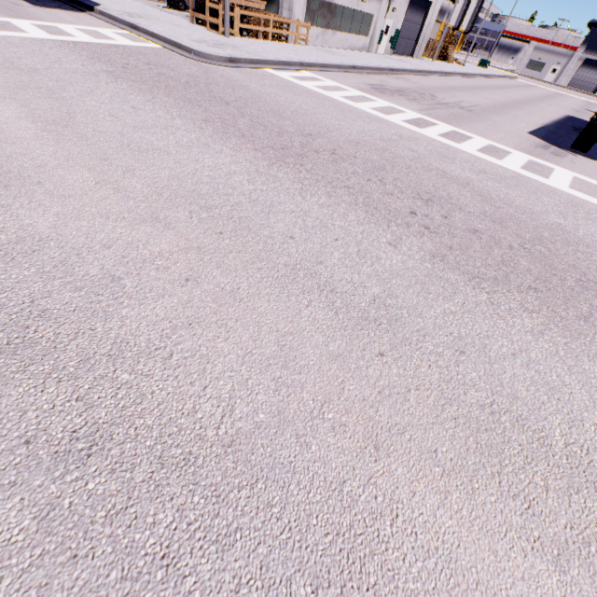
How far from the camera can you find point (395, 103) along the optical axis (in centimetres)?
1304

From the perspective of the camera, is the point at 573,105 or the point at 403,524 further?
the point at 573,105

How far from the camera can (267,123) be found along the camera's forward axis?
25.1 feet

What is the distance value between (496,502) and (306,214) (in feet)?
13.3

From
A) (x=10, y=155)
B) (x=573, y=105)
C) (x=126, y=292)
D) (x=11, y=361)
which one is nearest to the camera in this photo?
(x=11, y=361)

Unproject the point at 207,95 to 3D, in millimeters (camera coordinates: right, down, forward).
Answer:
(-2566, -5724, 8422)

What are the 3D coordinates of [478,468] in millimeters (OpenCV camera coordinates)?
(1446, 1363, 2391)

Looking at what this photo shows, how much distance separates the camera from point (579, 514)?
2.29 m

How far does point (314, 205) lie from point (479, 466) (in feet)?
13.4

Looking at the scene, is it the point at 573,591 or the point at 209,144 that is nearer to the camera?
the point at 573,591

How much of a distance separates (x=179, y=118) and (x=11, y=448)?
6.96 m

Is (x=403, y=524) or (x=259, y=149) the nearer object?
(x=403, y=524)

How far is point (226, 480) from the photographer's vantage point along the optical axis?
2.01m

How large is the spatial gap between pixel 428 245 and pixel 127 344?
4352 mm

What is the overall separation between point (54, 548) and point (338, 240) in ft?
13.2

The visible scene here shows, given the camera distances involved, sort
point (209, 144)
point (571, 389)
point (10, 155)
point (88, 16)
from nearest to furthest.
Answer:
point (571, 389), point (10, 155), point (209, 144), point (88, 16)

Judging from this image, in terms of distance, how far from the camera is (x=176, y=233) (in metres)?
3.79

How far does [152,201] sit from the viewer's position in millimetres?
4188

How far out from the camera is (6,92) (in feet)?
19.4

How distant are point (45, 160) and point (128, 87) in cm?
468

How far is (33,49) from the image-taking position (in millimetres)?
8398

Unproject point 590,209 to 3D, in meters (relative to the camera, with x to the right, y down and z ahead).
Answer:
(7.47, -2.28, 7.62)

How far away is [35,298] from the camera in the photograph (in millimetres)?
2734
